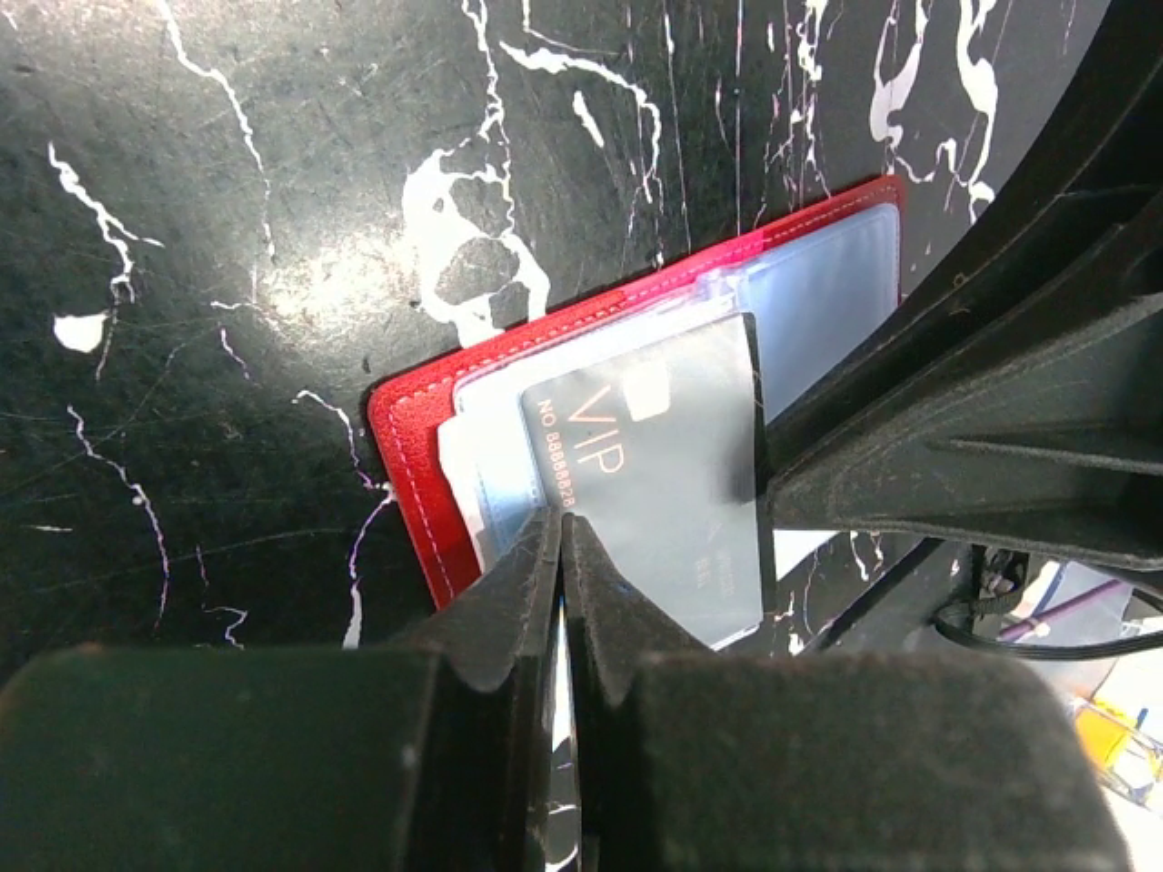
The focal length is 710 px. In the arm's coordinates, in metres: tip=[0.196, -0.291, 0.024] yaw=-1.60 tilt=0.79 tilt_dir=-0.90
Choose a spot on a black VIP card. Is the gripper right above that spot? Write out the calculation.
Black VIP card: pixel (644, 435)
Spot straight below the gripper: (531, 510)
Offset right in the picture ≈ 0.018 m
Offset up in the picture ≈ 0.019 m
Picture right, in the arm's axes = (cos(yaw), sin(yaw)) = (cos(-1.60), sin(-1.60)) = (-0.029, -1.000)
Picture up, in the arm's axes = (-sin(yaw), cos(yaw)) = (1.000, -0.029)
Move = offset right · picture right + offset up · picture up = 0.018 · (-0.029, -1.000) + 0.019 · (1.000, -0.029) = (0.018, -0.019) m
Target = tip + move = (0.196, -0.291) + (0.018, -0.019) = (0.214, -0.310) m
Length of the move = √(0.018² + (-0.019)²) = 0.026 m
Lined up (within 0.02 m)? 0.026 ≥ 0.02, so no
